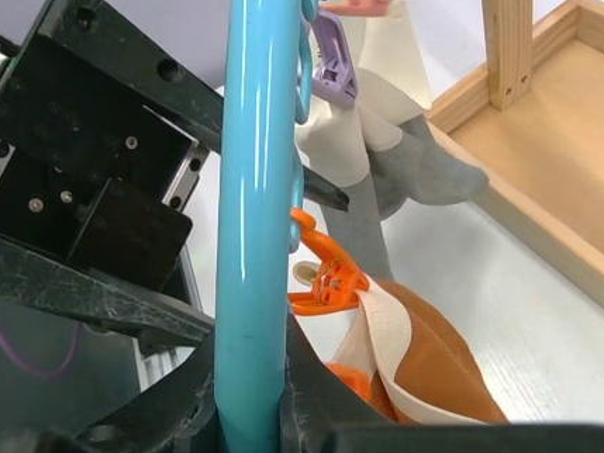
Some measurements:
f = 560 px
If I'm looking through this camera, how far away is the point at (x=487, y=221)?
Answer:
About 0.567 m.
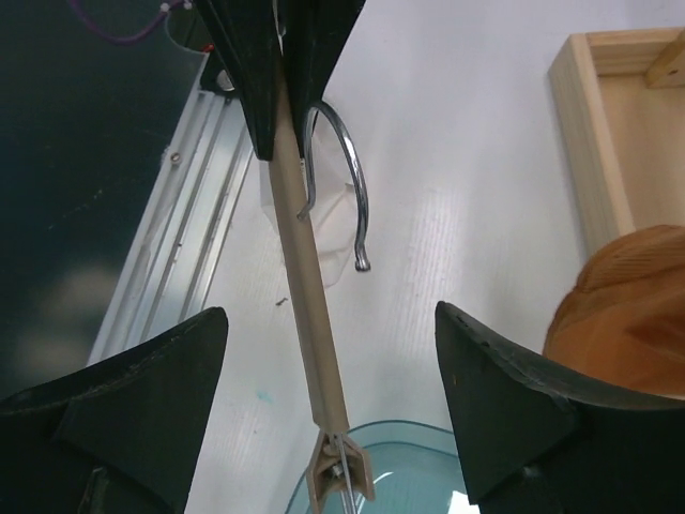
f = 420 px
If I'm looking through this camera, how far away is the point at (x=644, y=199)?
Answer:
About 0.406 m.
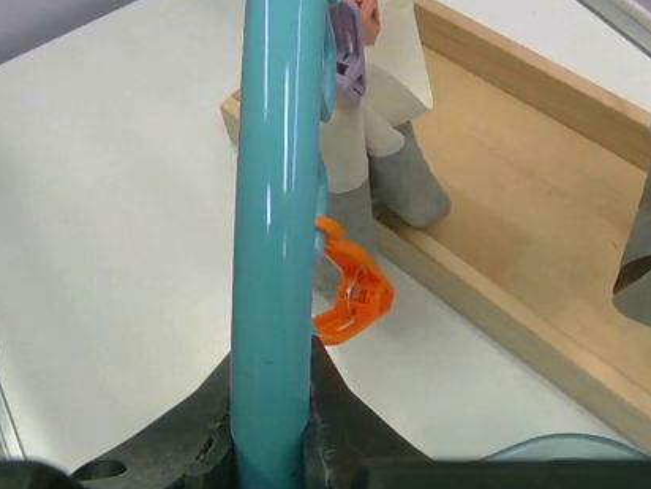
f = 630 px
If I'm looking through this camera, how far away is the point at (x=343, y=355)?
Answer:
About 0.510 m.
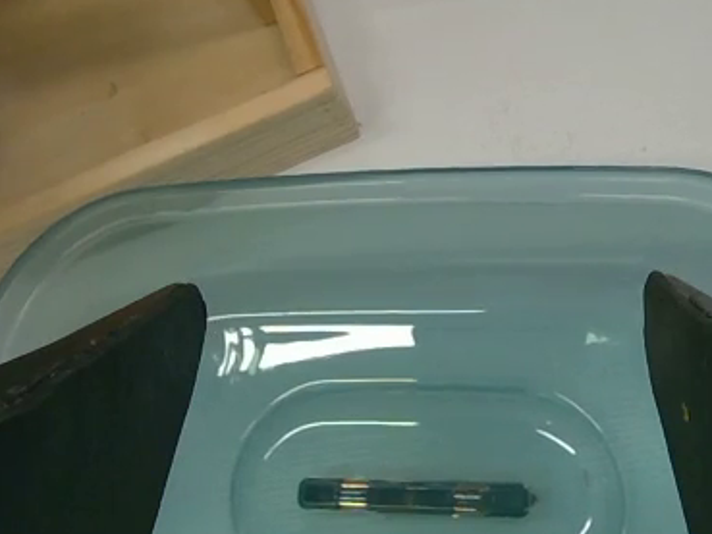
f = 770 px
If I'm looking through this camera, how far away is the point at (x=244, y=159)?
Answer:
About 0.415 m.
